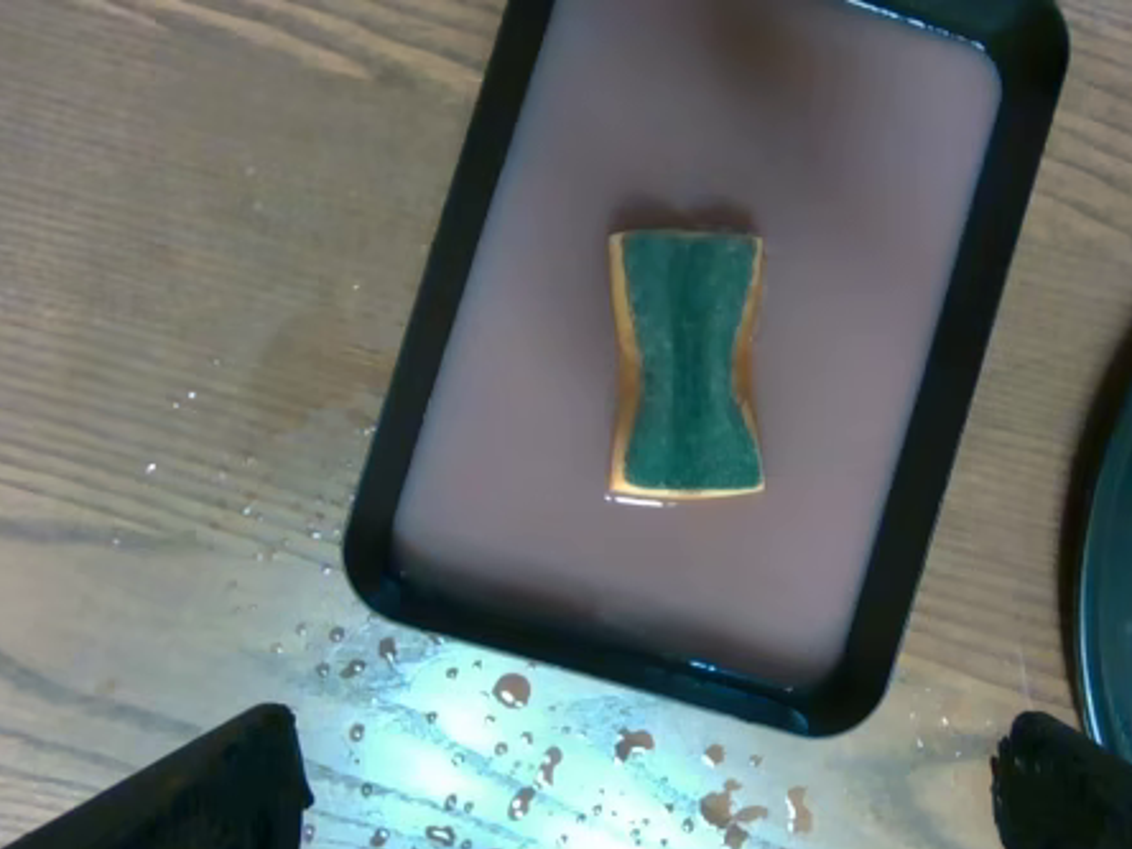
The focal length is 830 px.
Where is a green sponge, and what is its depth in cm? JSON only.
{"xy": [687, 276], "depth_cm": 28.4}
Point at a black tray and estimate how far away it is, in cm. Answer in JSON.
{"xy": [659, 674], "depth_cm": 30.9}
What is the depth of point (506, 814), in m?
0.311
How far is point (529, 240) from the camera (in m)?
0.305
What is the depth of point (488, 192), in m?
0.303
